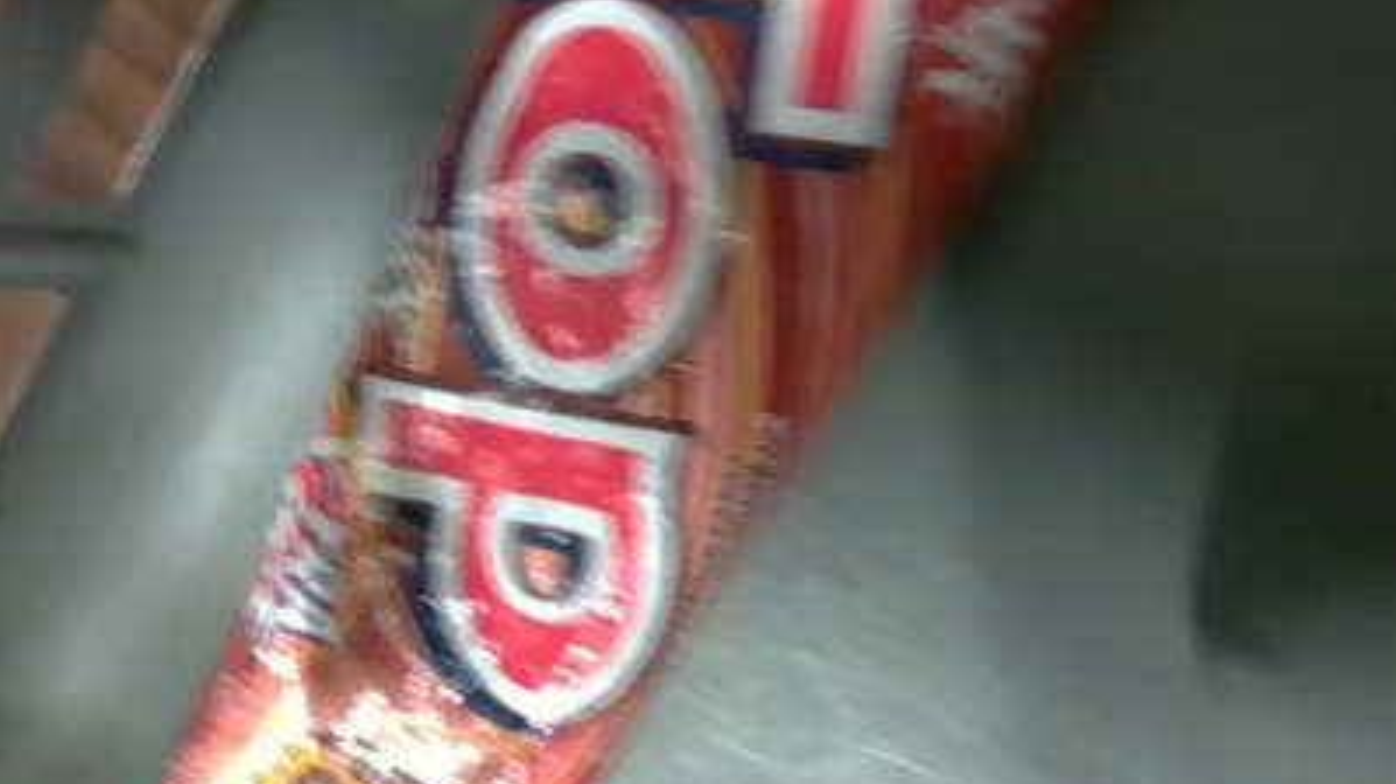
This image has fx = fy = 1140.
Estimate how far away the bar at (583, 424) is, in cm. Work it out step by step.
Actual size ≈ 4.1 cm
Opposite edges: (377, 297), (746, 524)
Apparent size = √((746 - 377)² + (524 - 297)²) = 433 px
Distance from the camera = focal length · actual size / apparent size = 1140 · 4.1 / 433 = 10.8 cm
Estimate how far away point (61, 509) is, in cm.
13.2
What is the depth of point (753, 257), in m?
0.10
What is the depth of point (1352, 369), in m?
0.11
